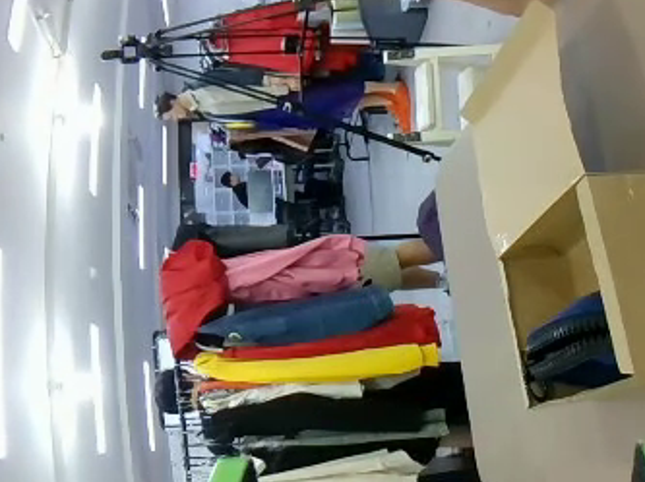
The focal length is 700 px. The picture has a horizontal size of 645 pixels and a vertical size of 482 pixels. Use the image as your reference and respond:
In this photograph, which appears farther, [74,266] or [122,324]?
[122,324]

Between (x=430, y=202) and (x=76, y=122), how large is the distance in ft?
13.96

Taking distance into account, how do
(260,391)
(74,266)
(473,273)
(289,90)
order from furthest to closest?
(74,266) > (289,90) > (260,391) > (473,273)

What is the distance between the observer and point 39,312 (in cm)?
427.8

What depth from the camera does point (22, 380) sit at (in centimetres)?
376.5

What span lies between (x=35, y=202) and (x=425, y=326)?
10.233ft

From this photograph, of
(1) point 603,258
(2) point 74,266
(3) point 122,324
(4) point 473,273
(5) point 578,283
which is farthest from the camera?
(3) point 122,324

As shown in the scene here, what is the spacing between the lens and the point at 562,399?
2.287 feet

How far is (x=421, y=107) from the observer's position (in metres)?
2.94

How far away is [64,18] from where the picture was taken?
477.0 centimetres

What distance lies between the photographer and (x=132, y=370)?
656.9 cm

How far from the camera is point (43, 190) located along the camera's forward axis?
4534mm

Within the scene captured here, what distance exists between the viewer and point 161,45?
114.02 inches

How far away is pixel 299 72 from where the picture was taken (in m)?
4.43

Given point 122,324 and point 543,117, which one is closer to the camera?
point 543,117

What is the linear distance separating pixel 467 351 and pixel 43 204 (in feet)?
13.10

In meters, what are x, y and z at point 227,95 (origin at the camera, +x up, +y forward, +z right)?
(0.954, 4.549, -0.642)

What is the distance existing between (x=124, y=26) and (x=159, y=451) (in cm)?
410.0

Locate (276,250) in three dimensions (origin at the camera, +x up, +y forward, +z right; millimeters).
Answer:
(-32, 2396, -161)

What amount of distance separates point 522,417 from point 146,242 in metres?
6.03

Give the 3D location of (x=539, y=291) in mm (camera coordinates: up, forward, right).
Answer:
(-58, 780, 250)

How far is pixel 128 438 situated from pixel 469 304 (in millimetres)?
6040
